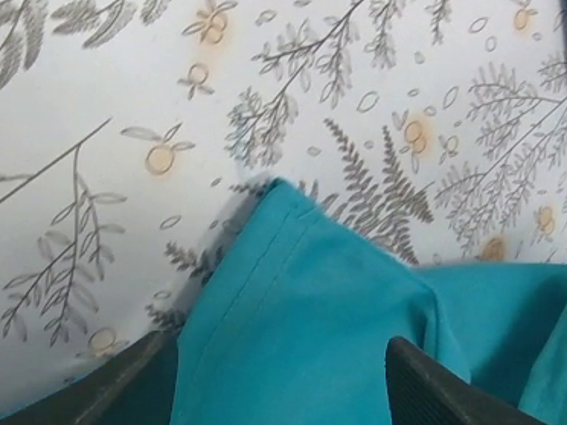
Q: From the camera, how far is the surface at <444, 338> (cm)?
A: approx. 23.0 centimeters
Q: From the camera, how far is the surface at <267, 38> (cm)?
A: approx. 19.3 centimeters
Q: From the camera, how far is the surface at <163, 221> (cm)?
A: approx. 18.0 centimeters
